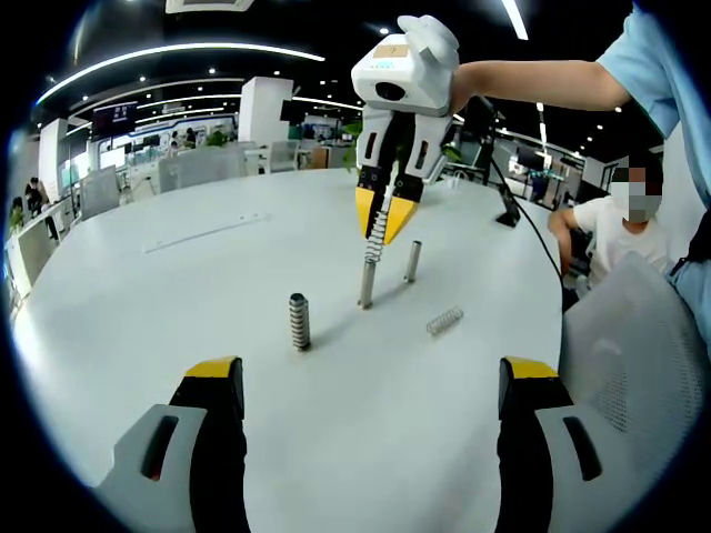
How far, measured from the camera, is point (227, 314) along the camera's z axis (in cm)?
22.1

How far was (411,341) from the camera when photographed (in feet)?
0.735

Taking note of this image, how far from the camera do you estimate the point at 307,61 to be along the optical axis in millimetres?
3691

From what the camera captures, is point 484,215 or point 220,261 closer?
point 220,261

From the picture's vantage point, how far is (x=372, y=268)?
0.783 ft

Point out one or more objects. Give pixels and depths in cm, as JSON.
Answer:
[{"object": "sprung pin", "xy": [298, 321], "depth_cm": 18.3}]

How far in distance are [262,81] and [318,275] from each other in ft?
19.901

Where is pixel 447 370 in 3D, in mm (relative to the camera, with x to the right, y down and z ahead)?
(75, 102, 193)

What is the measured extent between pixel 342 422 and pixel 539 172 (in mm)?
6124

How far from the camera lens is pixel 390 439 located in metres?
0.132

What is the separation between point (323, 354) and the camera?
199mm

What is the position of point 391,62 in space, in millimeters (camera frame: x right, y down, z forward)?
(17, -135, 118)

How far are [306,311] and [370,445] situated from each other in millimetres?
118

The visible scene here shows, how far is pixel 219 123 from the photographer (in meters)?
4.458

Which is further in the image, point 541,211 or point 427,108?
point 541,211

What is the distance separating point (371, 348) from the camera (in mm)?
212

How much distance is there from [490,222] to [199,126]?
21.935 feet

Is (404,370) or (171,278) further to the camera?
(171,278)
